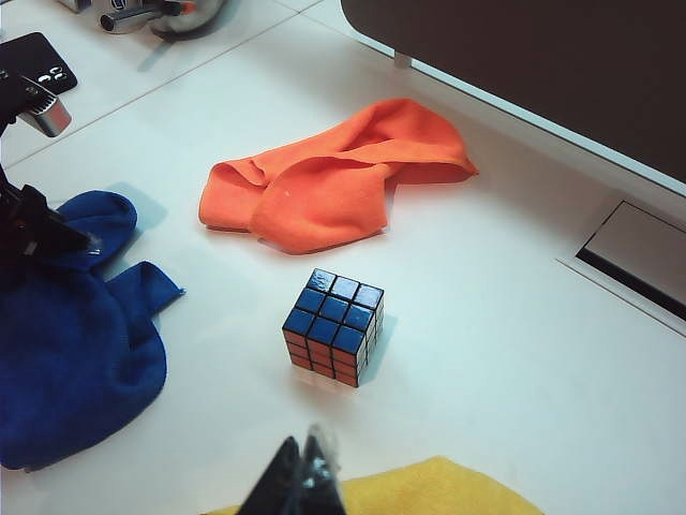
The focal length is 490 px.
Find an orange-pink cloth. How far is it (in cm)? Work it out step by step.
Position in the image: (332, 177)
Edge pixels: (216, 230), (460, 136)
Apparent span = √((460 - 216)² + (230 - 136)²) = 261 px
Real span ≈ 26.3 cm
Distance from the camera = focal length · real span / apparent span = 490 · 26.3 / 261 = 49.4 cm
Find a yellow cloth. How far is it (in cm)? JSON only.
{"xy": [430, 489], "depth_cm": 29.6}
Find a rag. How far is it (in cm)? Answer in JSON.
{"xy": [69, 344], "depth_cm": 38.5}
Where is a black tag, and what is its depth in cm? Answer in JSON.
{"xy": [38, 60], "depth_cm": 65.3}
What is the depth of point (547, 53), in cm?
48.2
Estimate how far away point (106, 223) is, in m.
0.45
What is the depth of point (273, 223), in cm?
44.3
